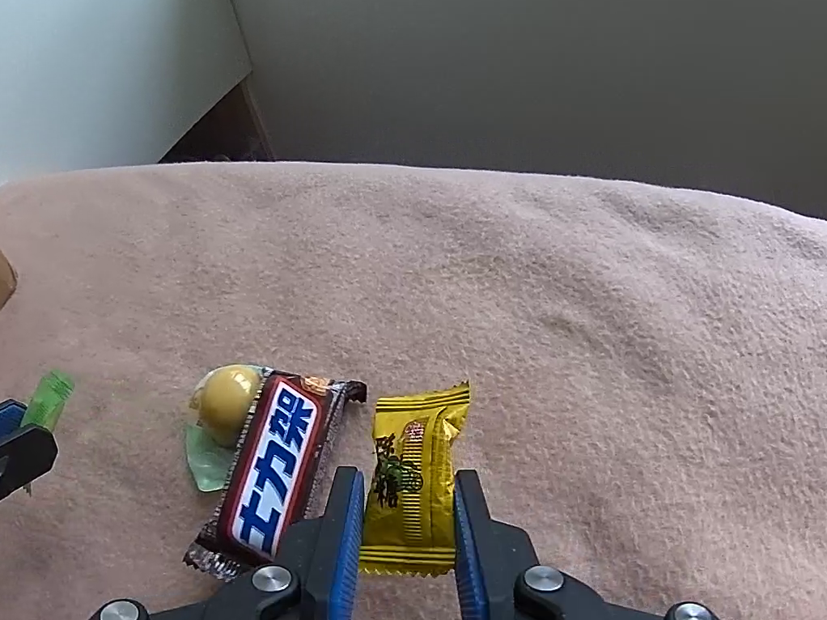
Imagine someone sliding the yellow candy packet over to the round yellow candy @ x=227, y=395. Right or left, in the image?
Left
When the yellow candy packet is moved to the round yellow candy, is the motion up or down in the image?
Up
hey, quick one: if someone slid the yellow candy packet over to the round yellow candy, would it be getting closer to the camera or farther from it?
Farther
